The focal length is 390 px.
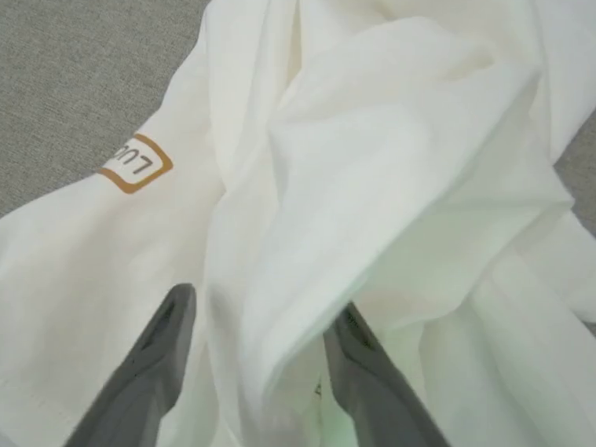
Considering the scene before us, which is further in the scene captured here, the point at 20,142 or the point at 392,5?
the point at 20,142

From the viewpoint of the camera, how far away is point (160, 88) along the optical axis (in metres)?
0.184

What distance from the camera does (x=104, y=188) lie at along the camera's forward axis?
127 millimetres

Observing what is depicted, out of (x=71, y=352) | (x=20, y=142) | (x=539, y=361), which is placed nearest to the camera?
(x=71, y=352)

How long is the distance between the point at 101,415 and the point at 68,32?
0.203 metres

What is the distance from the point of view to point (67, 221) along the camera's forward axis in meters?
0.119

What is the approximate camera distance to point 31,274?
0.112 meters

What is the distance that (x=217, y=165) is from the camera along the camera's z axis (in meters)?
0.147

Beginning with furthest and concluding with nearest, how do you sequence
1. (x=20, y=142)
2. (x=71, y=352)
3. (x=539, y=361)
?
1. (x=20, y=142)
2. (x=539, y=361)
3. (x=71, y=352)

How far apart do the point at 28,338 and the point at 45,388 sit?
0.71 inches

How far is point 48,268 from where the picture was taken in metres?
0.114

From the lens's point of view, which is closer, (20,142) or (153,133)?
(153,133)

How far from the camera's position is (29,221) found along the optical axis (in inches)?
4.61

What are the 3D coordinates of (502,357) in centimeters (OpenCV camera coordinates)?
(7.5, 4.9, 14.6)

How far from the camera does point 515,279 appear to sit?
0.481ft

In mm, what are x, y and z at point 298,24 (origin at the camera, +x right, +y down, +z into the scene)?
(0, -65, 132)

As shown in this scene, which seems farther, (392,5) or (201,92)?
(201,92)

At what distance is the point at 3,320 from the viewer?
0.355ft

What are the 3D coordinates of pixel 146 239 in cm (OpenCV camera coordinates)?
(-5.3, 0.6, 13.1)

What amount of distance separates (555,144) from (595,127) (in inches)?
1.56

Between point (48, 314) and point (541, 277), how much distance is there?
0.569 feet

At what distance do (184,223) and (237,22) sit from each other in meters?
0.083

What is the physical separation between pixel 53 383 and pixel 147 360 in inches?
2.59
